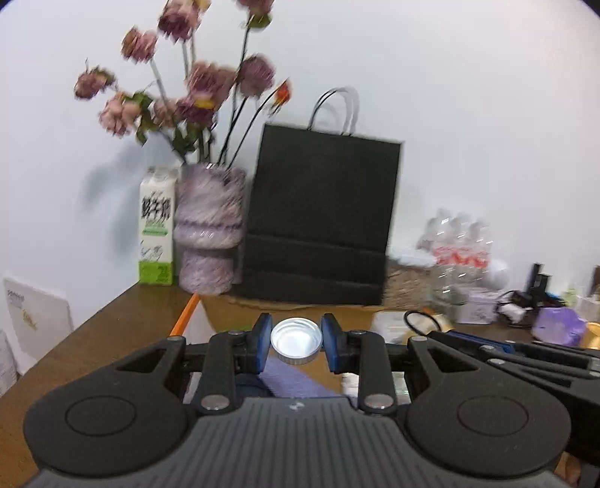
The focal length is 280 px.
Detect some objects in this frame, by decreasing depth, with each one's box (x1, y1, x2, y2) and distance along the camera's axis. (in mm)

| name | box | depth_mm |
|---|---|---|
| clear plastic water bottle | [469, 219, 493, 285] | 584 |
| clear plastic water bottle | [451, 213, 473, 284] | 572 |
| clear plastic water bottle | [431, 208, 454, 299] | 559 |
| white green milk carton | [139, 168, 177, 285] | 487 |
| black paper bag | [238, 124, 401, 304] | 486 |
| purple marbled vase | [174, 164, 245, 294] | 465 |
| pink dried flower | [154, 99, 178, 128] | 428 |
| pink dried flower | [238, 55, 274, 97] | 364 |
| pink dried flower | [177, 97, 214, 128] | 351 |
| pink dried flower | [187, 62, 236, 110] | 335 |
| pink dried flower | [74, 66, 116, 99] | 329 |
| pink dried flower | [99, 92, 141, 137] | 329 |
| pink dried flower | [122, 27, 158, 63] | 319 |
| purple cloth | [259, 356, 340, 398] | 266 |

